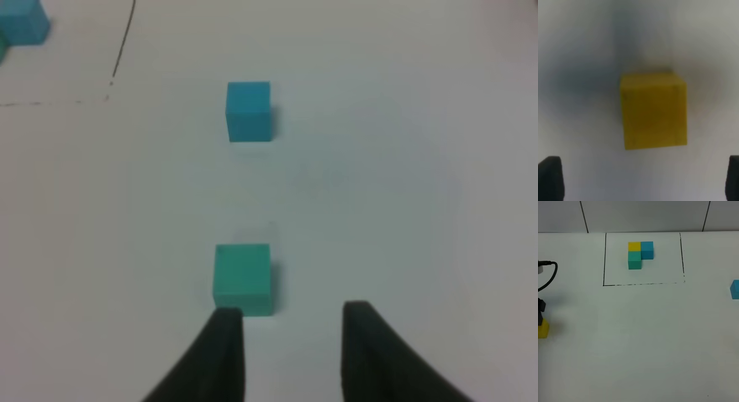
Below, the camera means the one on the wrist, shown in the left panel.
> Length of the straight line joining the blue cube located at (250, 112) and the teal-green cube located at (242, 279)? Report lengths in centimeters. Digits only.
16.8
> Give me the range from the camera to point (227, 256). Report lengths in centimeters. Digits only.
36.4
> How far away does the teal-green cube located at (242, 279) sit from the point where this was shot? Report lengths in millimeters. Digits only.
352
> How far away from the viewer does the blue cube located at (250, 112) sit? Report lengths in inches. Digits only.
17.8
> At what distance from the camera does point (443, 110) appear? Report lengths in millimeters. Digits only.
508
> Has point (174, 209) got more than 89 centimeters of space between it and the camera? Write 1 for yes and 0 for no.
0
